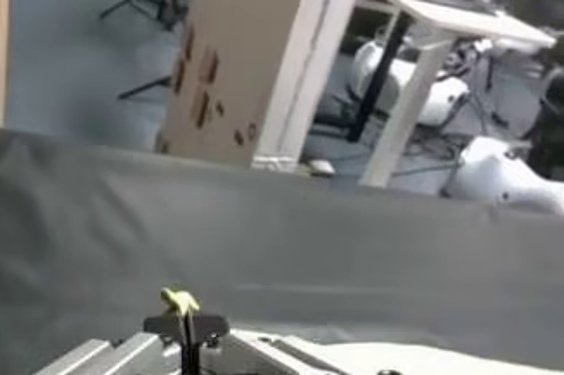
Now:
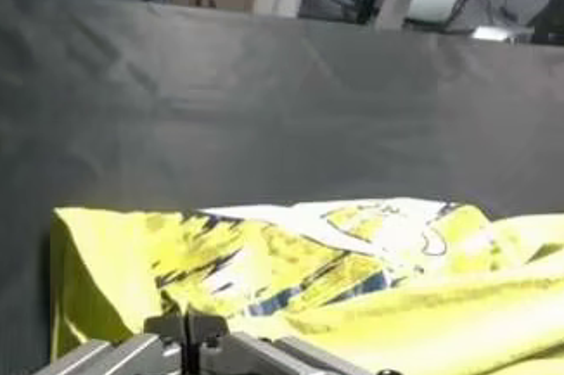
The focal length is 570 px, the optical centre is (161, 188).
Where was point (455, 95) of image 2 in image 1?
[514, 291]
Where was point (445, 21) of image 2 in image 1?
[440, 124]
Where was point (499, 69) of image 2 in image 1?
[552, 253]
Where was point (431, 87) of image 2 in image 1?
[487, 278]
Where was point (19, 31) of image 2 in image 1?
[34, 195]
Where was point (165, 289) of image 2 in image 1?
out of view
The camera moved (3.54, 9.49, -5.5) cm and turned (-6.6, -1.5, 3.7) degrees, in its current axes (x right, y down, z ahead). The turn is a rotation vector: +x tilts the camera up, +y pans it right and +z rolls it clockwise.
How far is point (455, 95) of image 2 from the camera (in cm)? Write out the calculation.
Same point in image 1: (514, 291)
Lens distortion: small
With the camera's turn undone = (514, 291) rotated by (6.6, 1.5, -3.7) degrees = (534, 202)
Parallax in y = 202 - 95 = 107 px
Pixels from centre = 202 - 188 = 14 px
Depth = (focal length × move down - pixels from centre × move ahead) / parallax = (570 × 9.49 - 14 × (-5.5)) / 107 = (5409.3 - (-77)) / 107 = 5486.3 / 107 = 51.3 cm
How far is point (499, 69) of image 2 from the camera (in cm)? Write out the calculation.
Same point in image 1: (552, 253)
Lens distortion: small
With the camera's turn undone = (552, 253) rotated by (6.6, 1.5, -3.7) degrees = (574, 162)
Parallax in y = 162 - 69 = 93 px
Pixels from centre = 162 - 188 = -26 px
Depth = (focal length × move down - pixels from centre × move ahead) / parallax = (570 × 9.49 - (-26) × (-5.5)) / 93 = (5409.3 - 143) / 93 = 5266.3 / 93 = 56.6 cm
